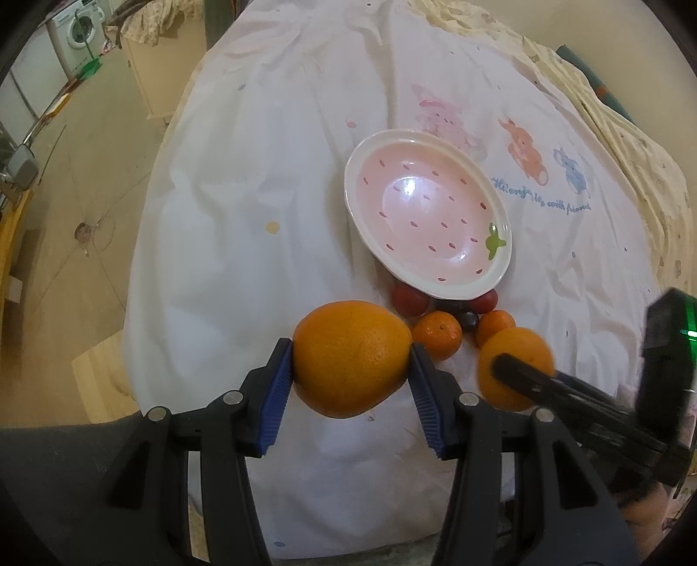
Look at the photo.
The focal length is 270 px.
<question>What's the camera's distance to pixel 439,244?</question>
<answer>26.7 centimeters</answer>
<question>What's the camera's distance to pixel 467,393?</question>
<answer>7.7 centimeters</answer>
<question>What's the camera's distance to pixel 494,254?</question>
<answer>26.4 centimeters</answer>
